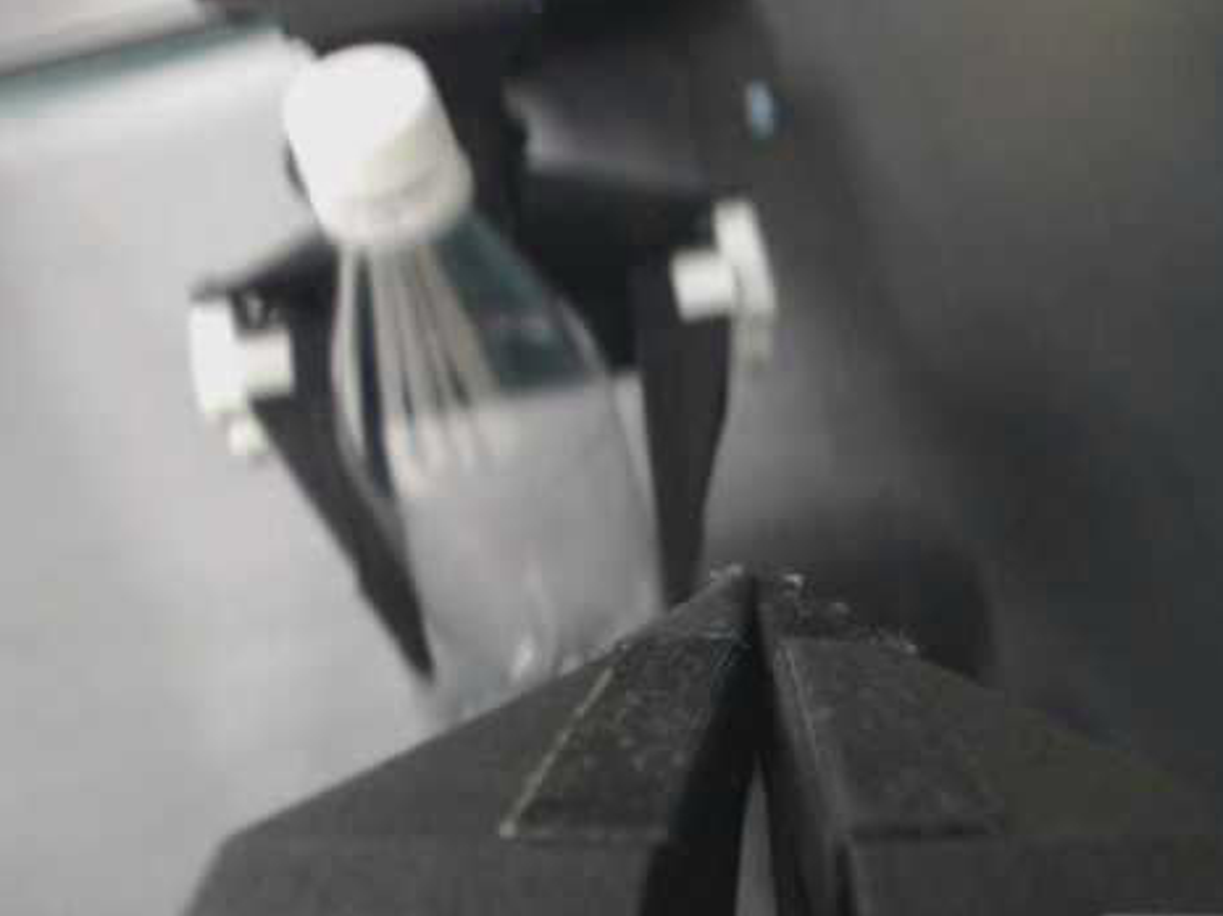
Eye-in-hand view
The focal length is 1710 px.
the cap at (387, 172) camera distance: 34.1 centimeters
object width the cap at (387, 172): 3.1 centimeters
